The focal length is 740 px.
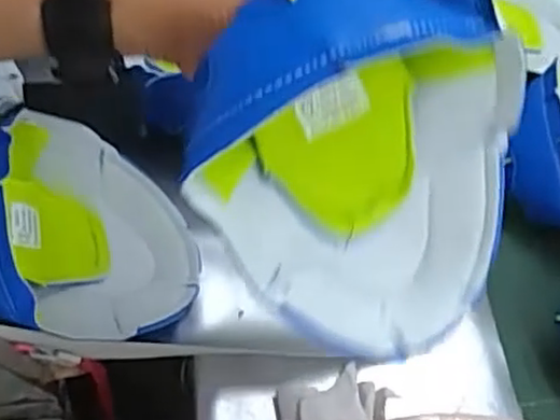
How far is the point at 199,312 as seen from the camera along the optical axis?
1.940 feet

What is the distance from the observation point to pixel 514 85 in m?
0.379

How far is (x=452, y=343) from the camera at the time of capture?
0.609 metres

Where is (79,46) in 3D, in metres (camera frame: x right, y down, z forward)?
(-0.110, -0.089, 0.402)

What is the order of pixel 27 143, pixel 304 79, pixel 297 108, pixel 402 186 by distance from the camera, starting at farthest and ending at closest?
pixel 27 143 → pixel 402 186 → pixel 297 108 → pixel 304 79

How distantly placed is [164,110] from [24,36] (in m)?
0.247

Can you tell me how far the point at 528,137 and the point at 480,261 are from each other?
316 mm

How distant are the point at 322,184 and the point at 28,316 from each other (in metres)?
0.219

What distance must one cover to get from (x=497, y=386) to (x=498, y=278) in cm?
14.9

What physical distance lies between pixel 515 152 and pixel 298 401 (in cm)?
31.8

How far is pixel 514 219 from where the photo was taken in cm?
72.3

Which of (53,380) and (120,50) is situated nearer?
(120,50)

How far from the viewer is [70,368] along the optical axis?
0.537 m

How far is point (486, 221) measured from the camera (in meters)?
0.415

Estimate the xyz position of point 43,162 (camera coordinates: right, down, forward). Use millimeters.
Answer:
(-182, -37, 561)

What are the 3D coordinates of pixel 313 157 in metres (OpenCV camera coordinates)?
(0.016, -0.026, 0.374)

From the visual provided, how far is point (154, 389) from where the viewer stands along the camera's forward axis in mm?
653

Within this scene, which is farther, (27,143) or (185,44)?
(27,143)

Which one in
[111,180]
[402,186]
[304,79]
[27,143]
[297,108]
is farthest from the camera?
[111,180]

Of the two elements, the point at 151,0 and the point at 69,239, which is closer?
the point at 151,0

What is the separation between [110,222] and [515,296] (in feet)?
1.283

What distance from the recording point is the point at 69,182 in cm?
57.0

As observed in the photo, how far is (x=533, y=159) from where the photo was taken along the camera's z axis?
69.2 cm
